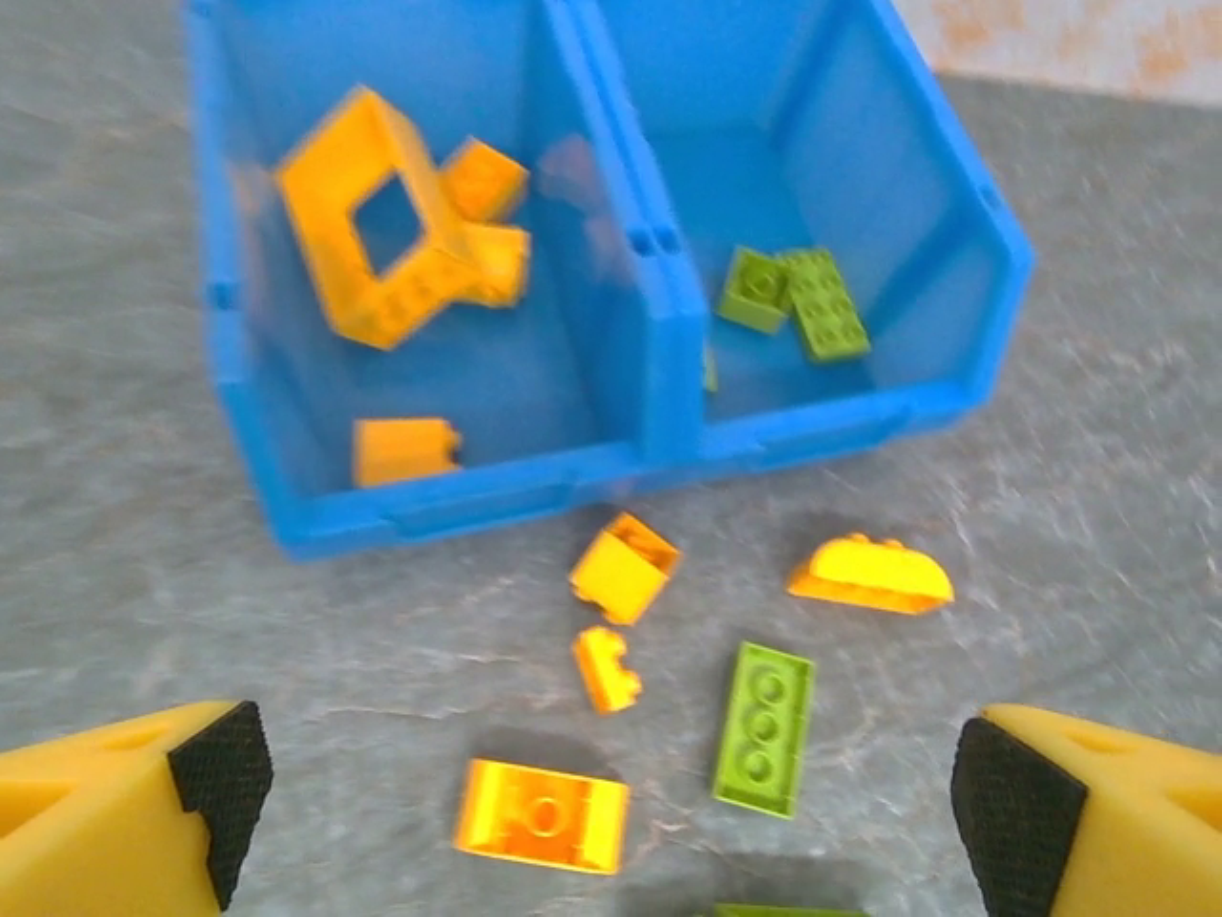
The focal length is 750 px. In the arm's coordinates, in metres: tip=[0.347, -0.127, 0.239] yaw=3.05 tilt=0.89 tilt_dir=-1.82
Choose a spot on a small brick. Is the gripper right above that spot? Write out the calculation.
Small brick: at (405, 453)
Where the gripper would land: (514, 775)
Error right in the picture ≈ -0.052 m
Error up in the picture ≈ 0.129 m
Picture right, in the arm's axes = (cos(yaw), sin(yaw)) = (cos(3.05), sin(3.05)) = (-0.996, 0.091)
Picture up, in the arm's axes = (-sin(yaw), cos(yaw)) = (-0.091, -0.996)
Move = error right × picture right + error up × picture up = -0.052 × (-0.996, 0.091) + 0.129 × (-0.091, -0.996) = (0.040, -0.133) m
New position = tip + move = (0.347, -0.127) + (0.040, -0.133) = (0.387, -0.260) m
Length of the move = √(0.040² + (-0.133)²) = 0.139 m
Lined up (within 0.02 m)? 0.139 ≥ 0.02, so no
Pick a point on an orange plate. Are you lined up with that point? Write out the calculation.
Orange plate: at (539, 816)
Where the gripper would land: (514, 775)
Error right in the picture ≈ 0.010 m
Error up in the picture ≈ -0.014 m
Picture right, in the arm's axes = (cos(yaw), sin(yaw)) = (cos(3.05), sin(3.05)) = (-0.996, 0.091)
Picture up, in the arm's axes = (-sin(yaw), cos(yaw)) = (-0.091, -0.996)
Move = error right × picture right + error up × picture up = 0.010 × (-0.996, 0.091) + (-0.014) × (-0.091, -0.996) = (-0.009, 0.015) m
New position = tip + move = (0.347, -0.127) + (-0.009, 0.015) = (0.338, -0.112) m
Length of the move = √((-0.009)² + 0.015²) = 0.017 m
Lined up (within 0.02 m)? 0.017 < 0.02, so yes
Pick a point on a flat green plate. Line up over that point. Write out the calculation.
Flat green plate: at (764, 726)
Where the gripper would land: (514, 775)
Error right in the picture ≈ 0.104 m
Error up in the picture ≈ 0.019 m
Picture right, in the arm's axes = (cos(yaw), sin(yaw)) = (cos(3.05), sin(3.05)) = (-0.996, 0.091)
Picture up, in the arm's axes = (-sin(yaw), cos(yaw)) = (-0.091, -0.996)
Move = error right × picture right + error up × picture up = 0.104 × (-0.996, 0.091) + 0.019 × (-0.091, -0.996) = (-0.105, -0.009) m
New position = tip + move = (0.347, -0.127) + (-0.105, -0.009) = (0.242, -0.136) m
Length of the move = √((-0.105)² + (-0.009)²) = 0.105 m
Already lined up (within 0.02 m)? 0.105 ≥ 0.02, so no
